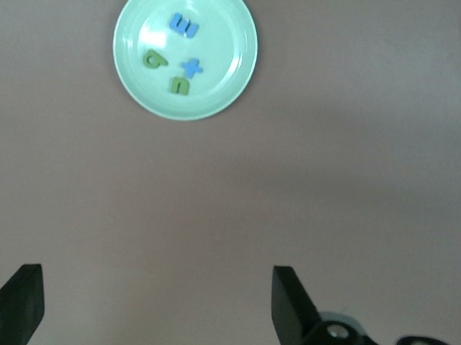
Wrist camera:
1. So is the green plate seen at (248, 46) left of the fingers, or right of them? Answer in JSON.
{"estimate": "right"}
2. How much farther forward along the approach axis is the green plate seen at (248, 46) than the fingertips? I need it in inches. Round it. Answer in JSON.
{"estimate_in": 15}
